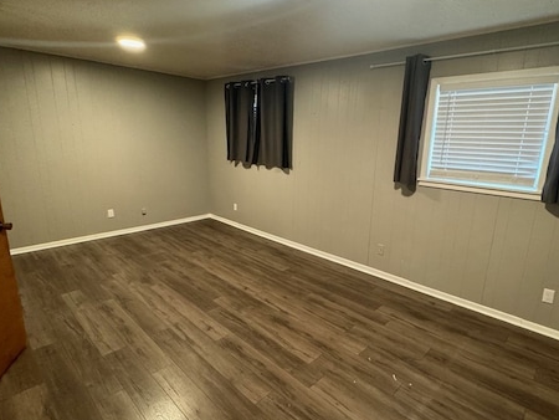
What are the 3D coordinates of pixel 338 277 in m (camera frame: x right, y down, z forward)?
(0.66, 0.73, 3.24)

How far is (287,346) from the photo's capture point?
216cm

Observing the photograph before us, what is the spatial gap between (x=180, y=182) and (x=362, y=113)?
318cm

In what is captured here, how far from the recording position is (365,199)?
3254 millimetres

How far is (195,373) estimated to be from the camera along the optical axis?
6.35 ft

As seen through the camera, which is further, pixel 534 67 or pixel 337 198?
pixel 337 198

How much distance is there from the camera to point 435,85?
2605 millimetres

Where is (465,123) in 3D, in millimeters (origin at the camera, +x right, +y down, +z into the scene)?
(1615, -742, 2502)

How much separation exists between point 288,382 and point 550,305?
6.89 feet

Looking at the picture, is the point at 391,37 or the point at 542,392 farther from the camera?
the point at 391,37

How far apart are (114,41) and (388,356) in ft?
12.1

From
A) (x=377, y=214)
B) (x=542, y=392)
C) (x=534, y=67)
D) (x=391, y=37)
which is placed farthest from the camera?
(x=377, y=214)

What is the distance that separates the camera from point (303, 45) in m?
2.90

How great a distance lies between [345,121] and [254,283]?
2003 millimetres

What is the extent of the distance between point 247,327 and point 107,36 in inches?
113

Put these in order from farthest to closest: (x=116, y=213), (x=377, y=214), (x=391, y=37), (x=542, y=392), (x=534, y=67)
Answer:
(x=116, y=213), (x=377, y=214), (x=391, y=37), (x=534, y=67), (x=542, y=392)

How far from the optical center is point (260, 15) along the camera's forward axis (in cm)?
222

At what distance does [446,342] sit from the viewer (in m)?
2.18

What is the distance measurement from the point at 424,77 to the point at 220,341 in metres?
2.74

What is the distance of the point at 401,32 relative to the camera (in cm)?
242

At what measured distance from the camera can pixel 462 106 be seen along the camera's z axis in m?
2.50

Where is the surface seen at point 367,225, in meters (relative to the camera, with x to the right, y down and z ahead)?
(0.99, 0.17, 3.28)

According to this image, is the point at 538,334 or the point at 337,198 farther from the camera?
the point at 337,198
